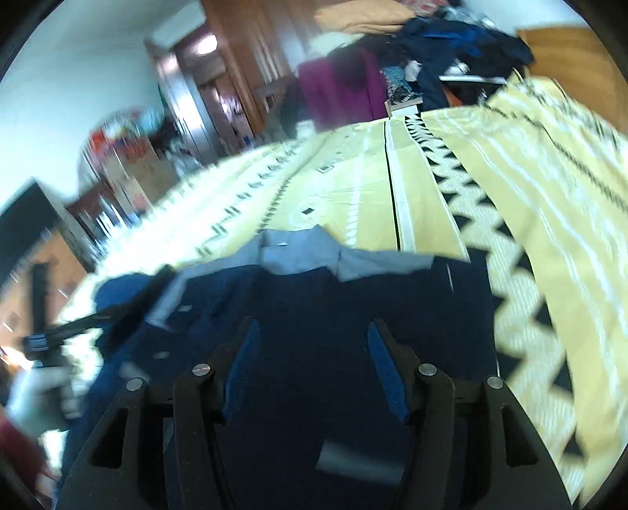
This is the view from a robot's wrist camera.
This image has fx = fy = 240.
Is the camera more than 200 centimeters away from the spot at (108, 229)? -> nope
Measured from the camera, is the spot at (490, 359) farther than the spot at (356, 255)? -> nope
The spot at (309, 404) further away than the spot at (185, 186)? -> nope
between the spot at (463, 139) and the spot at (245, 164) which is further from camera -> the spot at (245, 164)
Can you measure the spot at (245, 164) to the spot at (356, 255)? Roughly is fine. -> 76 centimeters
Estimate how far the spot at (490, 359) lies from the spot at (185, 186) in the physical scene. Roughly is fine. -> 118 centimeters
